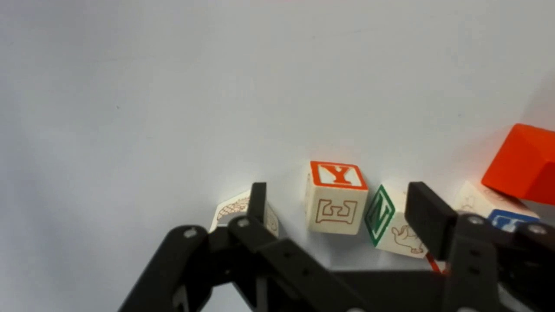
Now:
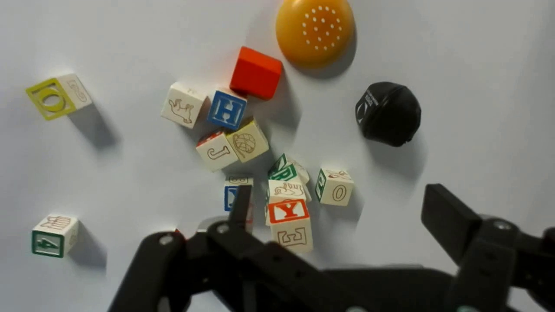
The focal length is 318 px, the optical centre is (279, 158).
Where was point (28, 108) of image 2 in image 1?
hidden
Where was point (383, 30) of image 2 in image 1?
out of view
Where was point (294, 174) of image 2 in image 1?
out of view
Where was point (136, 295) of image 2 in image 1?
on the gripper
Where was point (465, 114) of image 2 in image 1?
out of view
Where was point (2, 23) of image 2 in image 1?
[155, 134]
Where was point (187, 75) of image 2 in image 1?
[417, 173]
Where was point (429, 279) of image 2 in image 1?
on the gripper
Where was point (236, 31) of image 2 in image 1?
[514, 102]
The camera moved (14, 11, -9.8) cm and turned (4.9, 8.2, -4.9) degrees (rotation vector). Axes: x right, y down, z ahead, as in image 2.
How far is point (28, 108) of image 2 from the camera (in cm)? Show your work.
In image 1: hidden, so can't triangulate
Depth by eye ≈ 30.1 cm
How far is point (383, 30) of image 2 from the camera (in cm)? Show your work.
In image 1: out of view, so can't triangulate
Depth by eye ≈ 29.5 cm
